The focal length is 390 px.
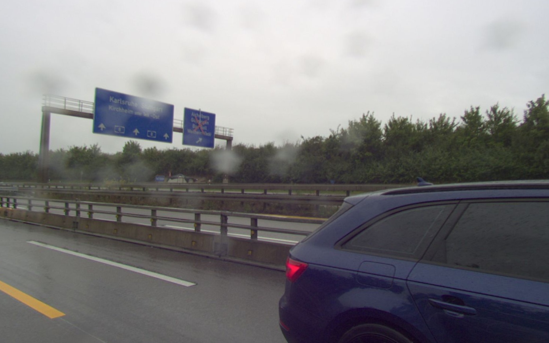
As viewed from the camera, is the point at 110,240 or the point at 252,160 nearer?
the point at 110,240

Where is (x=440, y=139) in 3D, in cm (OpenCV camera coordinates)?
(1615, -308, 3897)

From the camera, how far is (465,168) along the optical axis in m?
34.4

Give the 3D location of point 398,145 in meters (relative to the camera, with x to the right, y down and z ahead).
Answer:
(12.49, -2.55, 40.25)

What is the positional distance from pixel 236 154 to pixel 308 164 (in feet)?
63.2

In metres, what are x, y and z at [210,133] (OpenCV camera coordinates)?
(-7.92, -4.54, 48.67)

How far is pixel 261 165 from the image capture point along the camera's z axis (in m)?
49.8

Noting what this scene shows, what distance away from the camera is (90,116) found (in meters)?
36.9

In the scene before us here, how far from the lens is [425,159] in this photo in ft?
124

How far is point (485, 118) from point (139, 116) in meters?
33.5

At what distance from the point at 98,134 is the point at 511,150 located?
37.5 metres

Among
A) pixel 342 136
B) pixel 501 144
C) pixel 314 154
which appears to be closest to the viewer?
pixel 501 144

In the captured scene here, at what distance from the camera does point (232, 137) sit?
5260 cm

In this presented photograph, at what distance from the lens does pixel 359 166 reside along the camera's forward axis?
4181 cm

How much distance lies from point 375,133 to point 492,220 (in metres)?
41.0

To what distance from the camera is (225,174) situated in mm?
52302

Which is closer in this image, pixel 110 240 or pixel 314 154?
pixel 110 240

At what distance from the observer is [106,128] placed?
38.0 metres

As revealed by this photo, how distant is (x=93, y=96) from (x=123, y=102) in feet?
10.3

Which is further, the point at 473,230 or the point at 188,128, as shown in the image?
the point at 188,128

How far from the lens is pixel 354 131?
4285 cm

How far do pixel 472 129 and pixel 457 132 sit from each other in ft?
6.98

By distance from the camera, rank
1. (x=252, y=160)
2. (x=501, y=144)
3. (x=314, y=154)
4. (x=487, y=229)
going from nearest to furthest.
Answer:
(x=487, y=229)
(x=501, y=144)
(x=314, y=154)
(x=252, y=160)
